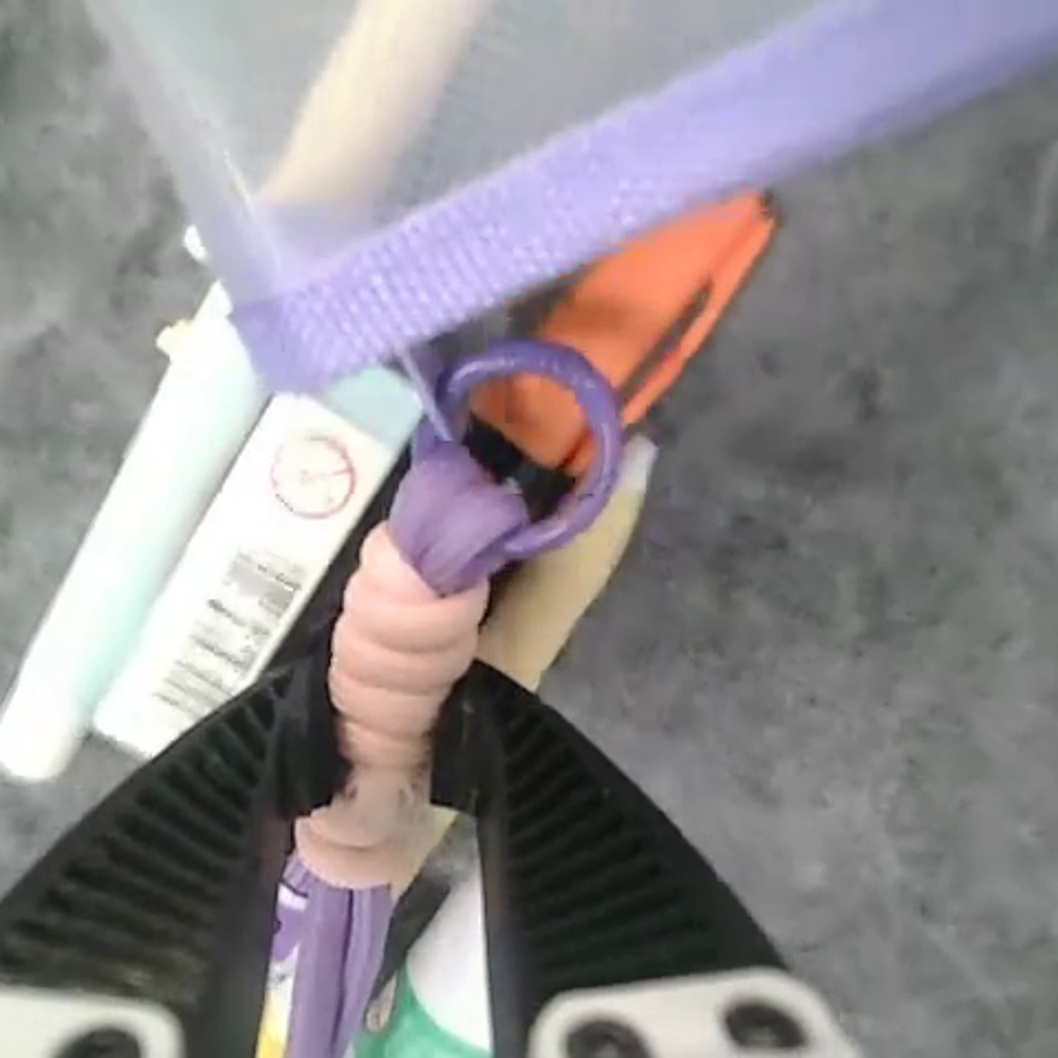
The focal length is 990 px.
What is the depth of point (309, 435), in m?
0.12
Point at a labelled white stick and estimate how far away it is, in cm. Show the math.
Pixel: (270, 583)
Edges: (201, 524), (312, 596)
Apparent size = √((312 − 201)² + (596 − 524)²) = 132 px
True size ≈ 1.6 cm
Distance from the camera = focal length × true size / apparent size = 990 × 1.6 / 132 = 12.0 cm
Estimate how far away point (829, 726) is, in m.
0.15
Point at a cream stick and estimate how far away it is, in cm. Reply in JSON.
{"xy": [371, 91], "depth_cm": 12.0}
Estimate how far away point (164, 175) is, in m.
0.12
